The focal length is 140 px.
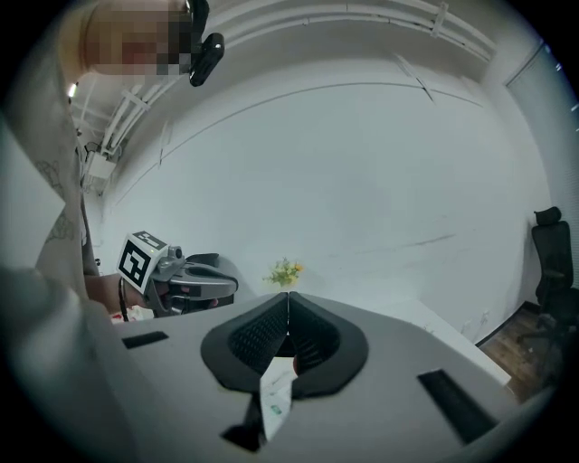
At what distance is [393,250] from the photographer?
56.0 cm

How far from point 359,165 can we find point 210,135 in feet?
3.390

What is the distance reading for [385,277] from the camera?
568 millimetres

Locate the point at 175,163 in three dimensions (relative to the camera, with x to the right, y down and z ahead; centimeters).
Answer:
(-99.4, -56.5, 90.4)

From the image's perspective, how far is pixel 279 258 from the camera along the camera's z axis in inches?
27.23

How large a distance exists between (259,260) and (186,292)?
21.86 inches

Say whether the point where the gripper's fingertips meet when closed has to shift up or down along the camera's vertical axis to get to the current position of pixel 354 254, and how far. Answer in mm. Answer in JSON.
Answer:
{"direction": "down", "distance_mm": 70}

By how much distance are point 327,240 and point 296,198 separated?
0.832 feet

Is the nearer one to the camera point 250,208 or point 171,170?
point 250,208

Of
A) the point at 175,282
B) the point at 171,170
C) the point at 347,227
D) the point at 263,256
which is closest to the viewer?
the point at 175,282

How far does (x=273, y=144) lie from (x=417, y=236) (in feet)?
2.951

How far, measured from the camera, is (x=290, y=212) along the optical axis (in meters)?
0.676

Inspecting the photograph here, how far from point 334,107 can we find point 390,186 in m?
0.553

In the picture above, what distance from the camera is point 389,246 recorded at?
22.27 inches

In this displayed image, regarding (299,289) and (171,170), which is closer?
(299,289)

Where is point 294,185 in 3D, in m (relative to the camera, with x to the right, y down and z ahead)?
(0.017, -0.216, 0.671)

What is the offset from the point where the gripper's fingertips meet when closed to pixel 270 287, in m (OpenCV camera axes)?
(-0.103, 0.265, 0.598)

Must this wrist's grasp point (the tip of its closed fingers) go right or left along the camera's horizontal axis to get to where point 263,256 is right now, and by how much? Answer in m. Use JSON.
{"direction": "left", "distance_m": 0.139}

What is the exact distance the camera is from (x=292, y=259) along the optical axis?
67.5 cm

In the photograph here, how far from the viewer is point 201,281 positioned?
18.1 centimetres

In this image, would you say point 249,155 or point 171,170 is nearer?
point 249,155

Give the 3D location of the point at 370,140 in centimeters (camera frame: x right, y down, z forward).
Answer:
(41.0, -45.6, 57.7)

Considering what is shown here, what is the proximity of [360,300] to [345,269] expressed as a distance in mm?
191

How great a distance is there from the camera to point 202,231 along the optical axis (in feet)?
2.669

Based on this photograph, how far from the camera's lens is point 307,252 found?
659 millimetres

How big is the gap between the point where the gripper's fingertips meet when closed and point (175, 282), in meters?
0.175

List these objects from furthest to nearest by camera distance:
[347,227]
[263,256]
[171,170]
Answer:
[171,170] > [263,256] > [347,227]
